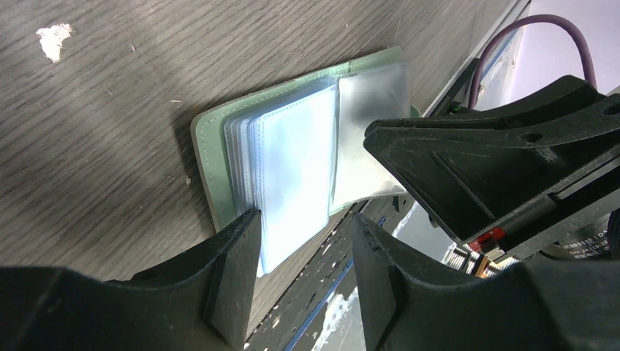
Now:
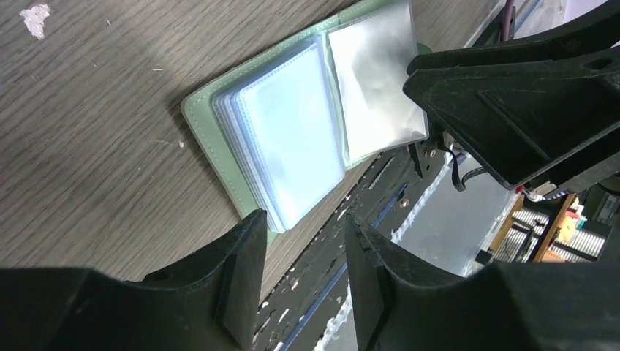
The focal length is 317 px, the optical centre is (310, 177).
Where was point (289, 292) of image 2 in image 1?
[270, 331]
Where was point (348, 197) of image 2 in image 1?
[334, 231]
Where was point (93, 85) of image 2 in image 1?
[106, 115]
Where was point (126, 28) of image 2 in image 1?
[151, 55]
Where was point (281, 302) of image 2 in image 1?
[261, 342]
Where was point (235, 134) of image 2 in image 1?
[247, 172]
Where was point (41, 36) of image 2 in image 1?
[56, 58]
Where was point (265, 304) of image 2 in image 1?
[245, 346]
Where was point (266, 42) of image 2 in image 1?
[283, 78]
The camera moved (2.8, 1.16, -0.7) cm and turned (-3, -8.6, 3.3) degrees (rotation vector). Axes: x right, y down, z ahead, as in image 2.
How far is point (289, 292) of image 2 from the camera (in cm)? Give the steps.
Same point in image 1: (270, 331)
Lens distortion: small
With the camera's turn undone = (270, 331) rotated by (3, 8.6, -3.3) degrees = (326, 311)
Disparity in x = 326 − 289 = 37 px
Pixels from centre = 326 − 310 = 16 px
Depth = (focal length × move right − pixels from centre × move ahead) / disparity = (317 × 2.8 − 16 × (-0.7)) / 37 = (887.6 − (-11.2)) / 37 = 898.8 / 37 = 24.3 cm
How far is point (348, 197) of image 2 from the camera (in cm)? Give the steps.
Same point in image 1: (334, 231)
Lens distortion: small
With the camera's turn undone = (334, 231) rotated by (3, 8.6, -3.3) degrees = (385, 212)
Disparity in x = 385 − 348 = 37 px
Pixels from centre = 385 − 310 = 75 px
Depth = (focal length × move right − pixels from centre × move ahead) / disparity = (317 × 2.8 − 75 × (-0.7)) / 37 = (887.6 − (-52.5)) / 37 = 940.1 / 37 = 25.4 cm
